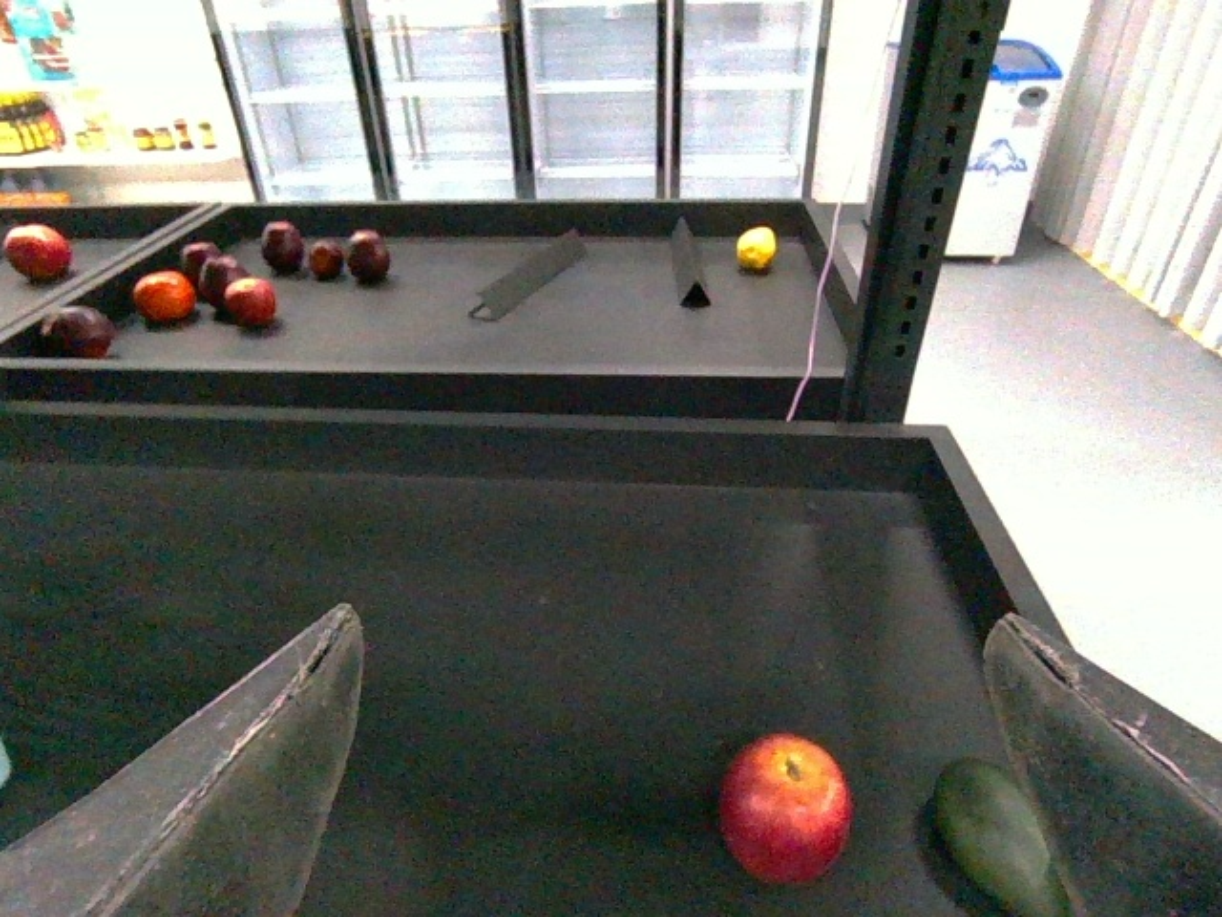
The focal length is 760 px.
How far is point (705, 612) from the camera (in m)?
0.666
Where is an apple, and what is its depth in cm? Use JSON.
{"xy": [787, 803], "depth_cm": 44.7}
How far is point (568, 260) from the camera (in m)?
1.402
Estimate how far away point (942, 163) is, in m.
0.655
